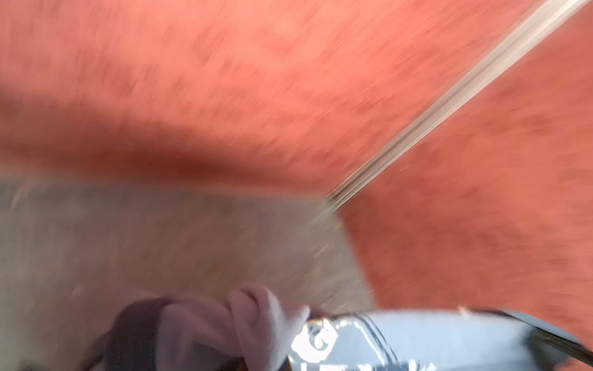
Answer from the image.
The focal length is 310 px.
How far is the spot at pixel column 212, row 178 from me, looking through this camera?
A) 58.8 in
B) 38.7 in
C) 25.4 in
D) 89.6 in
C
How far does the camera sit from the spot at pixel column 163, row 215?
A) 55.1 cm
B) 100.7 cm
A
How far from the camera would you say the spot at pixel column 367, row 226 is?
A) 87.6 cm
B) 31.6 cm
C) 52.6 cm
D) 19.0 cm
A
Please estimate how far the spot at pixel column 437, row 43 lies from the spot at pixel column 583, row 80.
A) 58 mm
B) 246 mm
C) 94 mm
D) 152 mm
B
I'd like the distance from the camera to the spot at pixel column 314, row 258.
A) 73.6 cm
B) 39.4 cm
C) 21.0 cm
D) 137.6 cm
A
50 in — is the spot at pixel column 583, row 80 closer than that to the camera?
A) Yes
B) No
A
